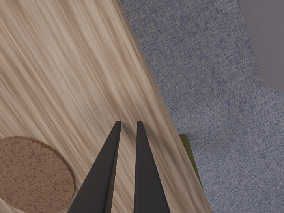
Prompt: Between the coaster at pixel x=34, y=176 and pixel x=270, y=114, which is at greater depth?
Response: pixel x=270, y=114

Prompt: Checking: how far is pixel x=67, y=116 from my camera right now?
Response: about 152 mm

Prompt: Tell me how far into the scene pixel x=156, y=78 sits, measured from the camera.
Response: about 826 mm

